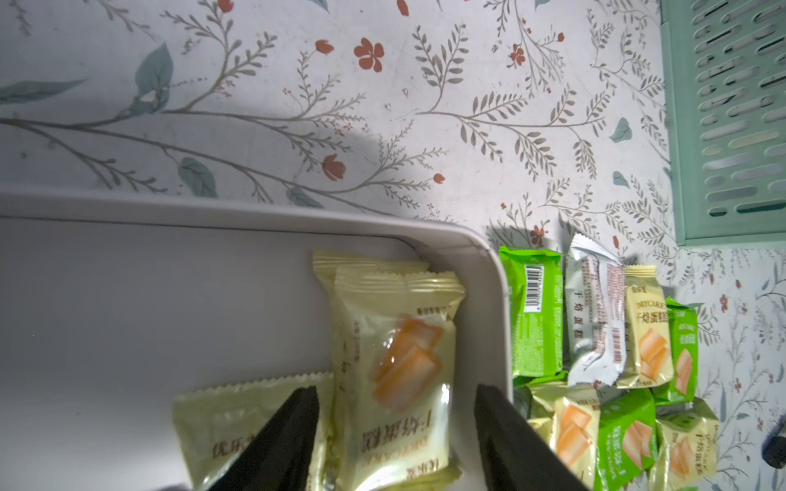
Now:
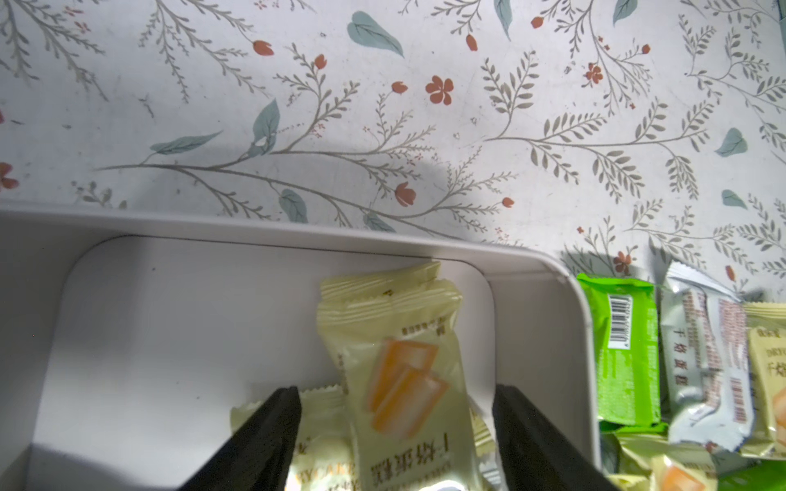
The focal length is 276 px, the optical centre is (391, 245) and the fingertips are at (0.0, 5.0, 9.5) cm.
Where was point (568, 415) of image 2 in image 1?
[492, 379]
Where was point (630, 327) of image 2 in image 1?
[542, 293]
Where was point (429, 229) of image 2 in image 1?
[360, 205]
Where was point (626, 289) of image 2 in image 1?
[539, 259]
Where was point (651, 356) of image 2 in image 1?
[557, 316]
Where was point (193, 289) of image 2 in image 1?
[60, 280]
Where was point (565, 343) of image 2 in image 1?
[486, 312]
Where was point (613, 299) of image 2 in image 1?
[528, 269]
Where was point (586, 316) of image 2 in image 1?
[504, 287]
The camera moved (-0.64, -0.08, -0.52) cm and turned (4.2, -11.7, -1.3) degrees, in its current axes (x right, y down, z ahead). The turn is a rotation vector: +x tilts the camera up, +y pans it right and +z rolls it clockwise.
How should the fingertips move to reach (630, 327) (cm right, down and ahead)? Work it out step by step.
Same point in image 1: (542, 293)
Lens distortion: small
Without the rotation = (542, 293) rotated by (-4.2, 11.7, 1.3) degrees = (628, 328)
Shift in x = 628 - 630 = -2 px, too small to triangulate
Depth by eye: about 14.2 cm
Right of the camera: about 12.4 cm
Down from the camera: about 4.0 cm
From the fingertips = (right, down, depth) - fingertips = (12.4, 4.0, 14.2) - (0.0, 5.0, 9.5) = (12.4, -1.0, 4.7) cm
Between the fingers? no
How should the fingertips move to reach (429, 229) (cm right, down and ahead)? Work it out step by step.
Same point in image 1: (360, 205)
Lens distortion: small
Without the rotation = (360, 205) rotated by (-4.2, 11.7, 1.3) degrees = (417, 226)
Shift in x = 417 - 429 = -12 px
Pixels from centre = 417 - 391 = 26 px
Depth = (focal length * move right - pixels from centre * move ahead) / shift = (276 * (-0.64) - 26 * (-0.52)) / (-12) = (-176.64 - (-13.52)) / (-12) = -163.12 / (-12) = 13.6 cm
Right of the camera = (x - centre x) * depth / focal length = (429 - 391) * 13.6 / 276 = 1.9 cm
Down from the camera = (y - centre y) * depth / focal length = (229 - 245) * 13.6 / 276 = -0.8 cm
From the fingertips = (right, down, depth) - fingertips = (1.9, -0.8, 13.6) - (0.0, 5.0, 9.5) = (1.9, -5.8, 4.1) cm
Between the fingers? no
